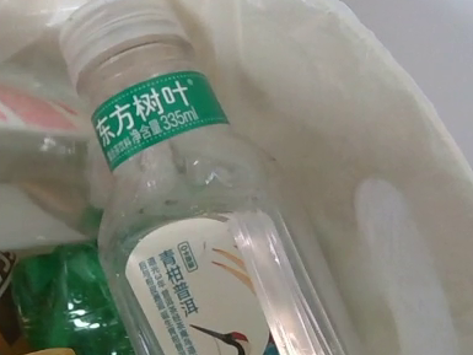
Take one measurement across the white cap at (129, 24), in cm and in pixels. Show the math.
Actual size ≈ 3.9 cm
Opposite edges: (61, 52), (172, 8)
Size in pixels = √((172 - 61)² + (52 - 8)²) = 119 px
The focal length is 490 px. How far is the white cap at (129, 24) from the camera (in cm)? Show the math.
Distance from the camera = focal length · actual size / size in pixels = 490 · 3.9 / 119 = 16.1 cm
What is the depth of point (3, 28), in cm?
17.0
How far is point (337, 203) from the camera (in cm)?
18.6
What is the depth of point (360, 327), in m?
0.19
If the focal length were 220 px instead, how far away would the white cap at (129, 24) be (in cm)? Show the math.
Distance from the camera = focal length · actual size / size in pixels = 220 · 3.9 / 119 = 7.2 cm
